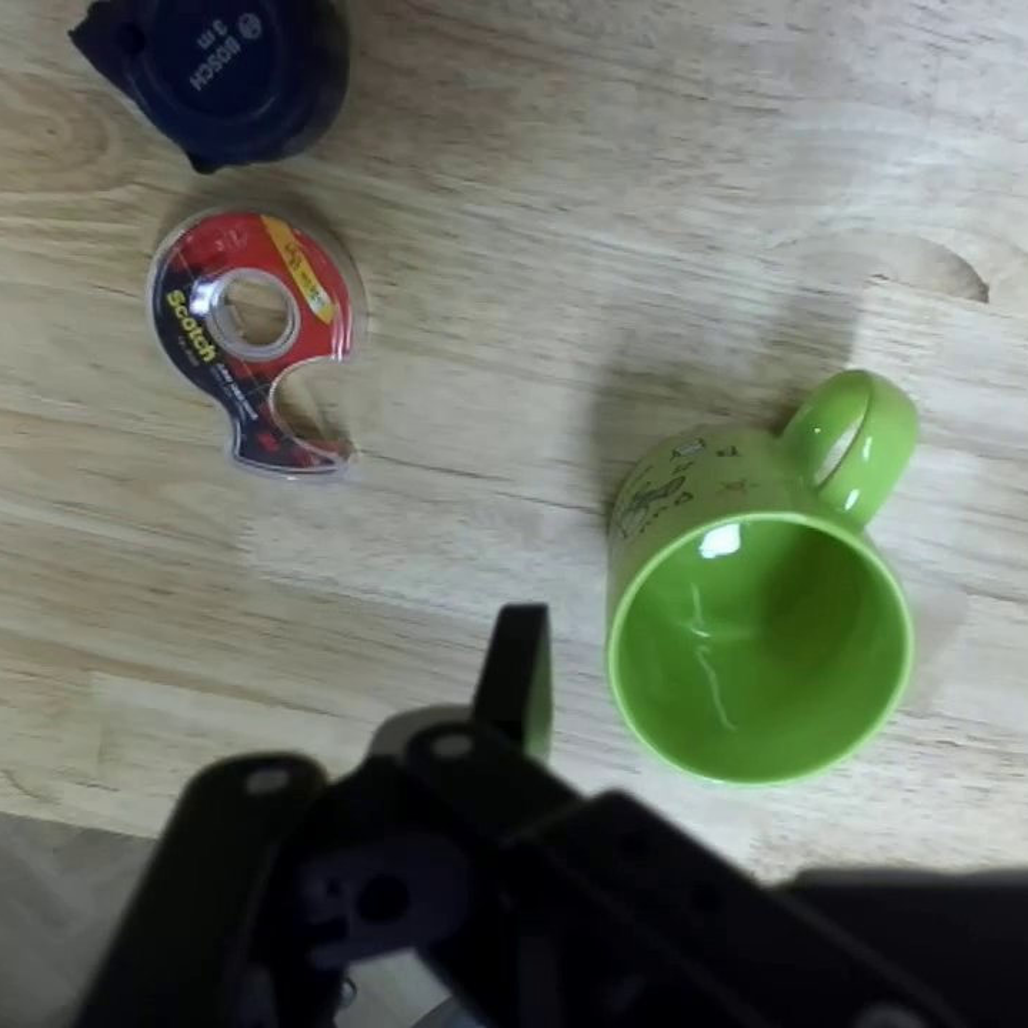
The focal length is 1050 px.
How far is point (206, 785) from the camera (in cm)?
10.7
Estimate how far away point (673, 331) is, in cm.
35.3
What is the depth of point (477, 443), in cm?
36.4
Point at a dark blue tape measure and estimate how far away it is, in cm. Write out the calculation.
Location: (232, 66)
Endpoints: (116, 86), (346, 86)
Size in pixels = 346 − 116 = 230 px
Actual size ≈ 6.3 cm
Distance = focal length × actual size / size in pixels = 1050 × 6.3 / 230 = 28.8 cm
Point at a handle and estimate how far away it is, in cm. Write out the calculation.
Location: (860, 401)
Endpoints: (817, 489), (892, 385)
Size in pixels = √((892 − 817)² + (489 − 385)²) = 128 px
Actual size ≈ 3.7 cm
Distance = focal length × actual size / size in pixels = 1050 × 3.7 / 128 = 30.4 cm
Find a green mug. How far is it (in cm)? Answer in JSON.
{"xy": [758, 651], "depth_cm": 37.1}
